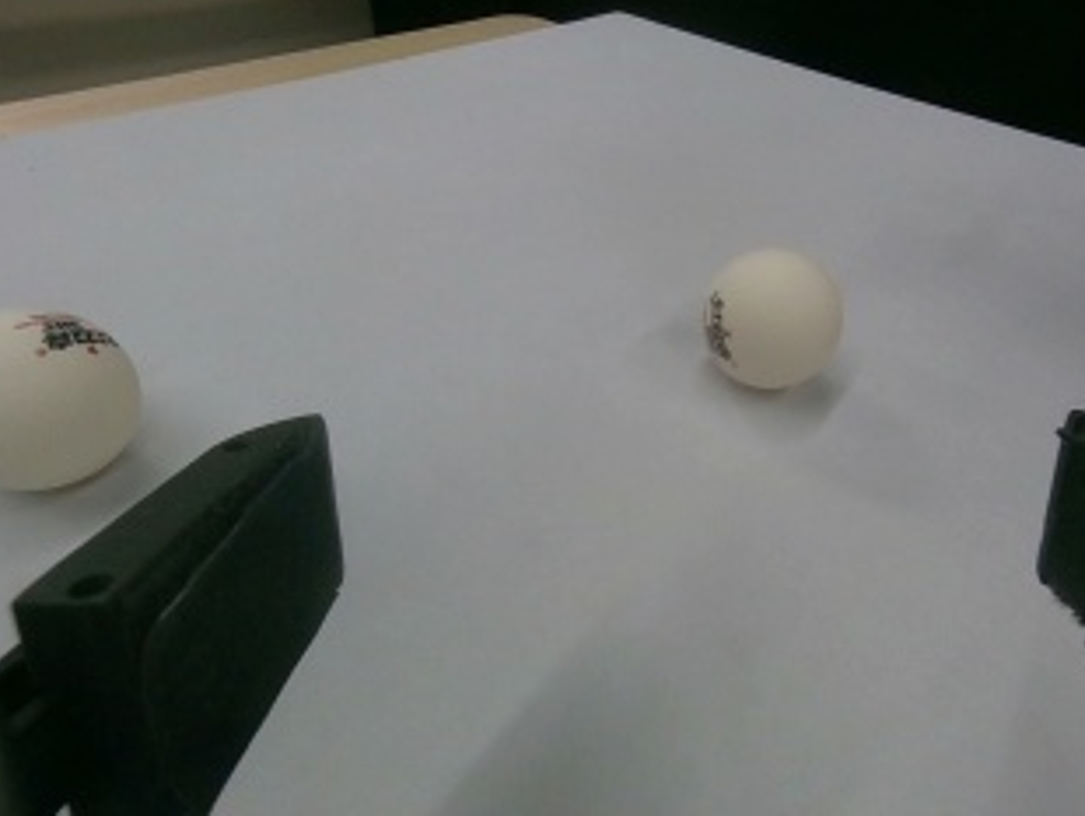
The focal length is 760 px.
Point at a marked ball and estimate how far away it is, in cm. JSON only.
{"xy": [26, 400], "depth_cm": 15.1}
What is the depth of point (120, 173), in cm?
29.4
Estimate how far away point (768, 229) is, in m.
0.310
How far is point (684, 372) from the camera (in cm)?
22.9
